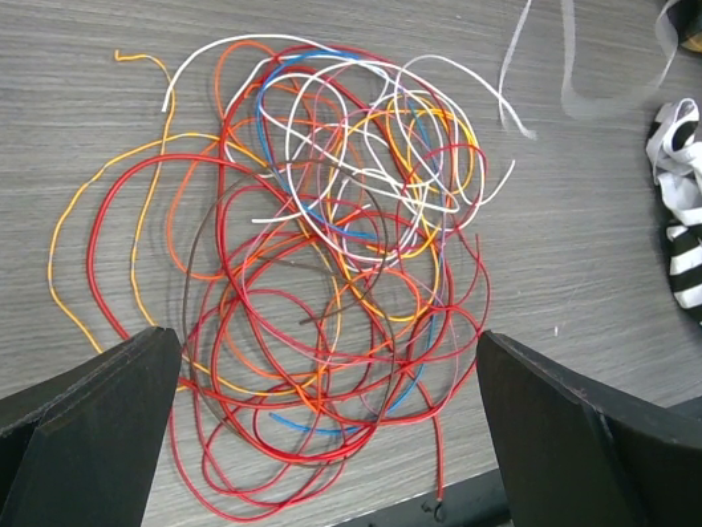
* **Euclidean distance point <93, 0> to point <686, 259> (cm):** 55.3
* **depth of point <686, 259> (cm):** 52.3
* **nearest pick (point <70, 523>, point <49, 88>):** point <70, 523>
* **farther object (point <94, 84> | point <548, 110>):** point <548, 110>
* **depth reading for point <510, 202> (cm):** 44.5
